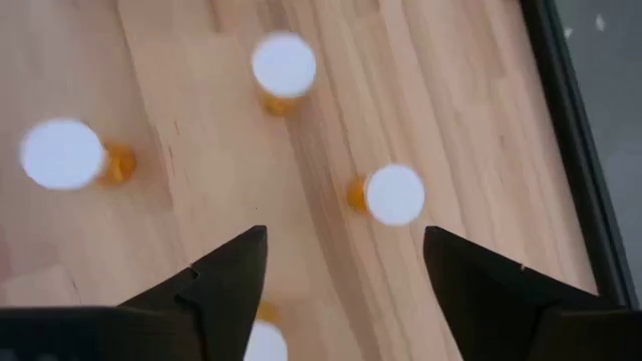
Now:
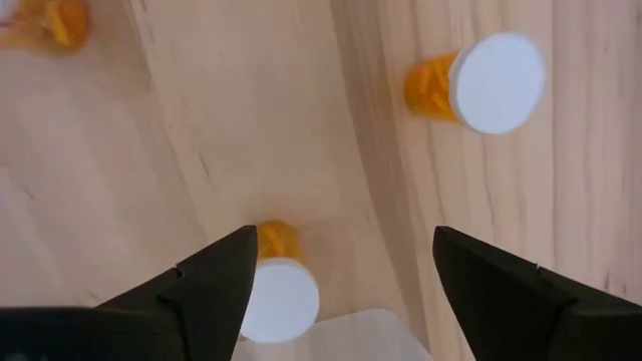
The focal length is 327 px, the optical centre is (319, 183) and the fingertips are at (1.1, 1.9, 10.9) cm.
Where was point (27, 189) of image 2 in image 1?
[74, 281]
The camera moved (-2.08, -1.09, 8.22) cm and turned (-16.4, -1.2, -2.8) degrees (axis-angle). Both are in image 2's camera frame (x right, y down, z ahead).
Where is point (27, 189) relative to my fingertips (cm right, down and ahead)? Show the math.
Match in image 1: (74, 281)
Lens distortion: small
Without the rotation = (74, 281) rotated by (16.4, 1.2, 2.8) degrees = (91, 173)
Disparity in x = 91 - 27 = 64 px
Pixels from centre = 91 - 319 = -228 px
Depth = (focal length · move right - pixels from centre · move ahead) / disparity = (327 · (-2.08) - (-228) · 8.22) / 64 = (-680.16 - (-1874.16)) / 64 = 1194 / 64 = 18.7 cm
Right of the camera ≈ -16.9 cm
Down from the camera ≈ 0.3 cm
Offset = (right, down, depth) - fingertips = (-16.9, 0.3, 18.7) - (1.1, 1.9, 10.9) = (-18.0, -1.6, 7.8) cm
If I closed now, would that point be between the fingertips? no
